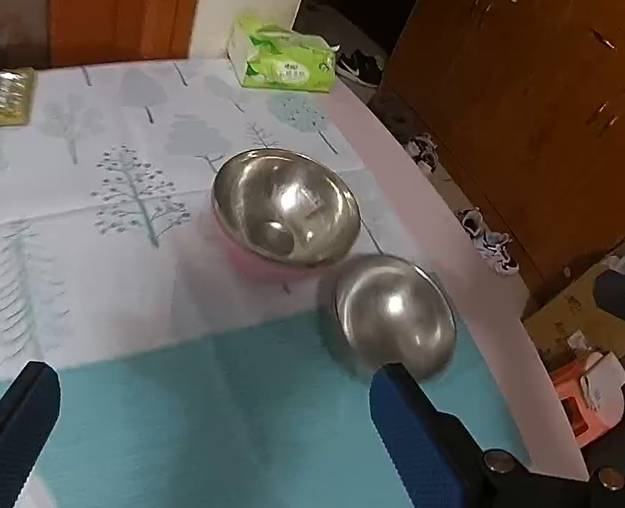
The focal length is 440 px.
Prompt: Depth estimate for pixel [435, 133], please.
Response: 1.97 m.

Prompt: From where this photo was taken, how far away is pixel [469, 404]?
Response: 0.38 m.

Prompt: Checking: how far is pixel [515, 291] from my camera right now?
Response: About 1.68 m.

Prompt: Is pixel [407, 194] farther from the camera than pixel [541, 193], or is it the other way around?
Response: Pixel [541, 193] is farther.

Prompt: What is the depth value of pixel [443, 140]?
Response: It's roughly 1.94 m from the lens.

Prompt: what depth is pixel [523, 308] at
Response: Close to 1.65 m.

